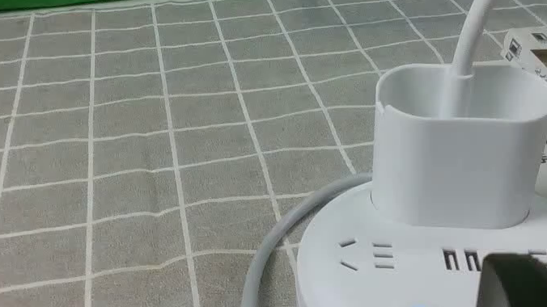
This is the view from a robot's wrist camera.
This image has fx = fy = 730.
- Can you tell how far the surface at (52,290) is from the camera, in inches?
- approx. 13.0 inches
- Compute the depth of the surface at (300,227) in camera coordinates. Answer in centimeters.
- approx. 36.1 centimeters
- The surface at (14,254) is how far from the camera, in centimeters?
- approx. 34.9 centimeters
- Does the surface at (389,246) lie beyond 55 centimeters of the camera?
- no
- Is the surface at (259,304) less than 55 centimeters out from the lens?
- yes
